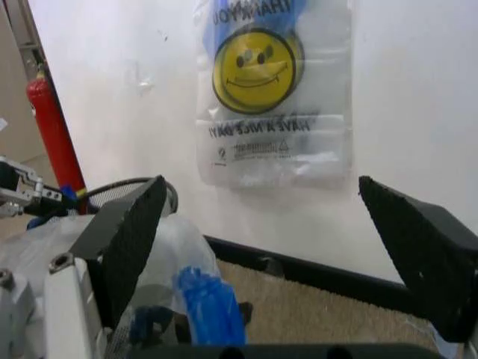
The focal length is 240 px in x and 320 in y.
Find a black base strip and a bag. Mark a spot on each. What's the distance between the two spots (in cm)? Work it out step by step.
Black base strip: pixel (364, 288), depth ≈ 51.4 cm
Bag: pixel (274, 121), depth ≈ 46.7 cm
Gap in the image plane ≈ 32.6 cm
Depth gap = 51.4 − 46.7 = 4.7 cm
Total distance = √(gap in the image plane² + depth gap²) = √(32.6² + 4.7²) = 32.9 cm
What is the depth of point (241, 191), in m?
0.592
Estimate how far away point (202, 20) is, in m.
0.489
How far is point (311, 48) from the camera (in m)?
0.412
